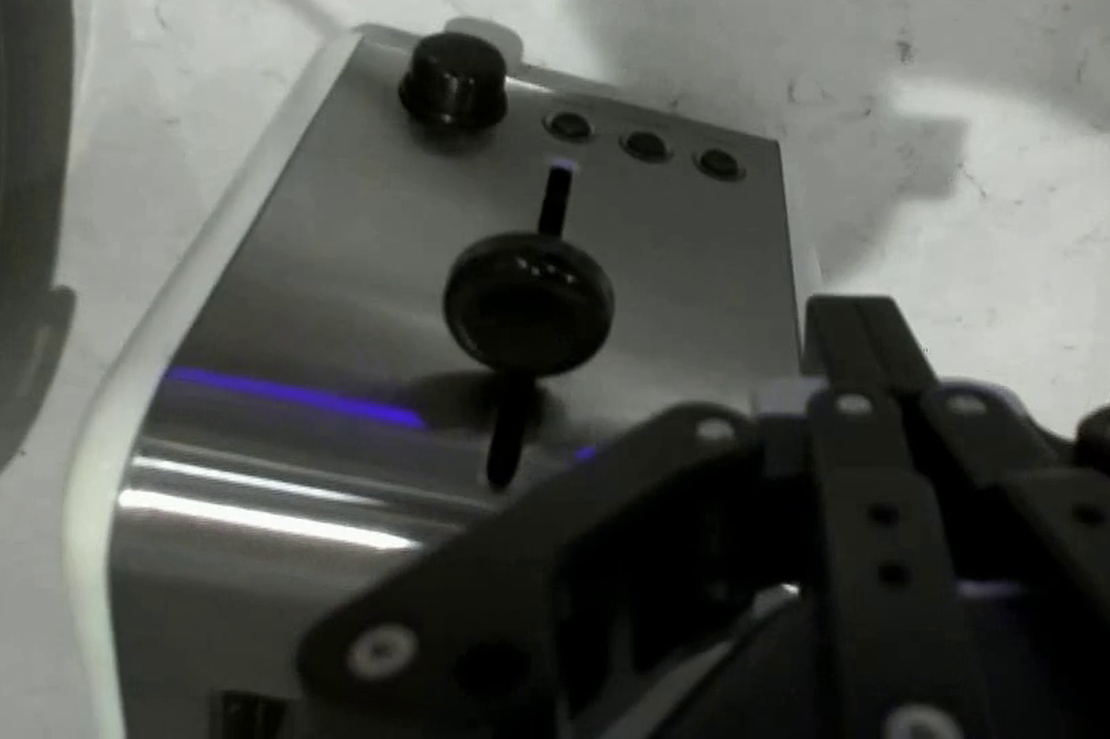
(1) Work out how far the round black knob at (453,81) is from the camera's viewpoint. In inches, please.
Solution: about 10.3 in
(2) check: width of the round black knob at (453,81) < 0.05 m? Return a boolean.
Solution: true
